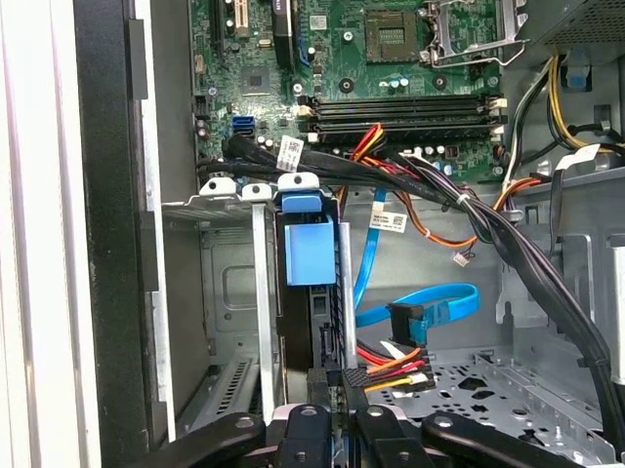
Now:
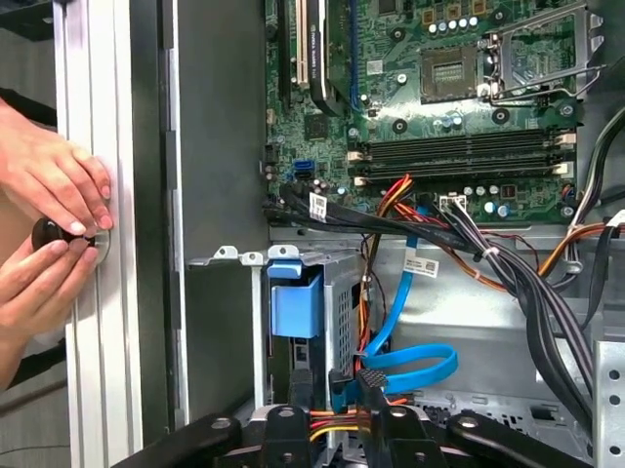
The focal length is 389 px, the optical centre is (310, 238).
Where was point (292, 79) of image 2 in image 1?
[227, 23]
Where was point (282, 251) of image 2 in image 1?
[297, 180]
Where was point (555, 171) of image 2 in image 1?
[493, 131]
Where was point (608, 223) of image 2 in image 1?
[559, 168]
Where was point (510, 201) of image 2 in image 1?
[451, 161]
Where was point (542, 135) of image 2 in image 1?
[477, 100]
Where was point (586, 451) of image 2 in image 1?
[531, 380]
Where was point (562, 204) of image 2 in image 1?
[494, 164]
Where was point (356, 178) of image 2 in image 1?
[310, 134]
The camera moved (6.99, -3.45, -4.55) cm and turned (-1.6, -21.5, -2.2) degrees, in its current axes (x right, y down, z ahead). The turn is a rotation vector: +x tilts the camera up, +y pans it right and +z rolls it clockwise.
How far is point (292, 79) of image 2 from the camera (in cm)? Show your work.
Match in image 1: (227, 23)
Lens distortion: small
With the camera's turn undone = (227, 23) rotated by (1.6, 21.5, 2.2) degrees = (383, 9)
Shift in x = 383 - 292 = 91 px
Pixels from centre = 383 - 310 = 73 px
Depth = (focal length * move right - pixels from centre * move ahead) / shift = (389 * 6.99 - 73 * (-4.55)) / 91 = (2719.11 - (-332.15)) / 91 = 3051.26 / 91 = 33.5 cm
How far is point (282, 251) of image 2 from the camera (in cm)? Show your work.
Match in image 1: (297, 180)
Lens distortion: small
With the camera's turn undone = (297, 180) rotated by (1.6, 21.5, 2.2) degrees = (451, 167)
Shift in x = 451 - 282 = 169 px
Pixels from centre = 451 - 310 = 141 px
Depth = (focal length * move right - pixels from centre * move ahead) / shift = (389 * 6.99 - 141 * (-4.55)) / 169 = (2719.11 - (-641.55)) / 169 = 3360.66 / 169 = 19.9 cm
